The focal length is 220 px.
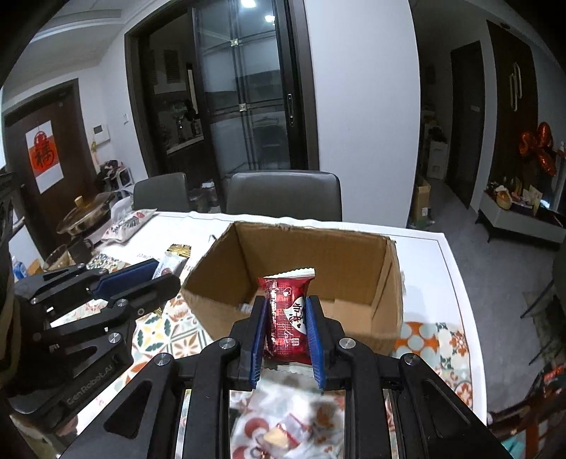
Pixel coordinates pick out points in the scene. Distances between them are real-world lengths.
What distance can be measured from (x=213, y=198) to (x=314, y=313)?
2.435m

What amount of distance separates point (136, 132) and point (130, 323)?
2096 millimetres

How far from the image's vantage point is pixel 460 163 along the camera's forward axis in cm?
205.8

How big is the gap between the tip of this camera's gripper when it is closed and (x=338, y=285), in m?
0.222

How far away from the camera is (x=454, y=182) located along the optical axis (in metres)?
2.272

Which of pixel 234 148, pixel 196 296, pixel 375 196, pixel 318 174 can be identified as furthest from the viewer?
pixel 234 148

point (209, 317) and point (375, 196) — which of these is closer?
point (209, 317)

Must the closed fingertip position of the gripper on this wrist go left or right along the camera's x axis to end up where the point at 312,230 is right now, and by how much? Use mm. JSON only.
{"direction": "right", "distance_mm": 34}

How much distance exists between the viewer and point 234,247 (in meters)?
0.331

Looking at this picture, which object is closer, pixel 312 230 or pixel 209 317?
pixel 209 317

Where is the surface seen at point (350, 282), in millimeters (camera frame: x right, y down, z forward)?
(99, 61, 322)

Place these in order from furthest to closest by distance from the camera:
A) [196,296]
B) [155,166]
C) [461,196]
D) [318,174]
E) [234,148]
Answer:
[461,196] → [155,166] → [234,148] → [318,174] → [196,296]

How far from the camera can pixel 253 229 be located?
0.316 meters

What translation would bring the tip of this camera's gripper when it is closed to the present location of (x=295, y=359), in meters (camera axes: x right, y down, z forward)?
(0.003, 0.024, -0.028)

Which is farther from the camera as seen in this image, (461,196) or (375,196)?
(461,196)

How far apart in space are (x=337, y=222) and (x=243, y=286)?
1.052ft

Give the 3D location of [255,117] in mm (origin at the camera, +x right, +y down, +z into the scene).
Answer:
(-206, -836, 1260)

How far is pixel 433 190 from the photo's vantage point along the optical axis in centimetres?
234.2

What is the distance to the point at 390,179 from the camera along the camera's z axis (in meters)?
1.154

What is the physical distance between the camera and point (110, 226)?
648mm

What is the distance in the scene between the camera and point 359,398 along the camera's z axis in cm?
5.0

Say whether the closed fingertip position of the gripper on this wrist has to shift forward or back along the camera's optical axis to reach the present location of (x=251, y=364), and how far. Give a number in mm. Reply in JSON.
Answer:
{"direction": "back", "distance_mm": 61}

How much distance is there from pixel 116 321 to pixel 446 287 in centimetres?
49.4

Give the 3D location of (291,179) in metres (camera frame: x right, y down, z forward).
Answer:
(0.015, -0.190, 0.632)

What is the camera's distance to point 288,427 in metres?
0.205

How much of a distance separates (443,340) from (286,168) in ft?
4.509

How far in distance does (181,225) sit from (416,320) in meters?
0.698
